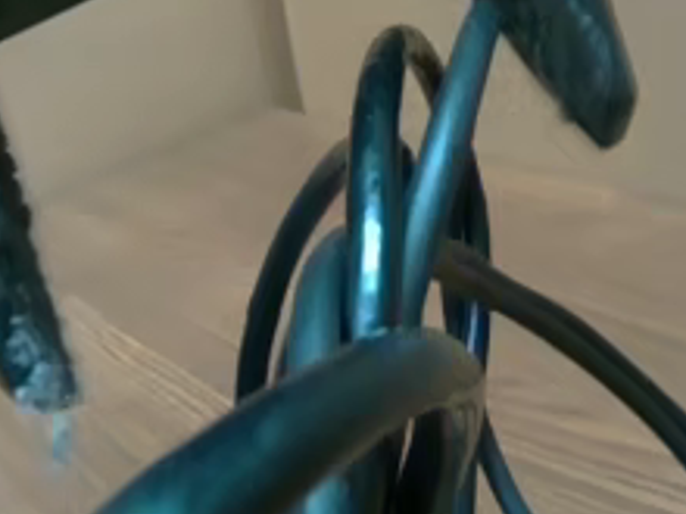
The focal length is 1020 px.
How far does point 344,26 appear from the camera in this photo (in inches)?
40.50

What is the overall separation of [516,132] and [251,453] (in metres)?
0.852

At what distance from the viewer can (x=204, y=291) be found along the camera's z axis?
789 millimetres

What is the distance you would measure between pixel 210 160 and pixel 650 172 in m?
0.458

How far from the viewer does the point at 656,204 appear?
785mm

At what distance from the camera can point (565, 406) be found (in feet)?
1.895

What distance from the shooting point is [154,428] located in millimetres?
632

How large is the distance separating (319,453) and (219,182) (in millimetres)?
934

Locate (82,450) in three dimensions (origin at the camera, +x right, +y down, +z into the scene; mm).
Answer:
(-161, 120, 624)

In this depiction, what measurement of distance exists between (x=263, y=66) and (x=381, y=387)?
1115 millimetres

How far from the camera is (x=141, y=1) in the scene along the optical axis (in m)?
1.051

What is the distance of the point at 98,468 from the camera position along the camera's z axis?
60.4cm

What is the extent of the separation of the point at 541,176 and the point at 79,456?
0.459 metres

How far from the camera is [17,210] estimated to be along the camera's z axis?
0.480 ft

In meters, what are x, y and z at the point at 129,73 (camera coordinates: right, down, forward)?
(-0.224, -0.193, 1.066)

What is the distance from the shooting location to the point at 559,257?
740mm

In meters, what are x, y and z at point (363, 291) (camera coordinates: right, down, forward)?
(0.002, 0.003, 0.103)
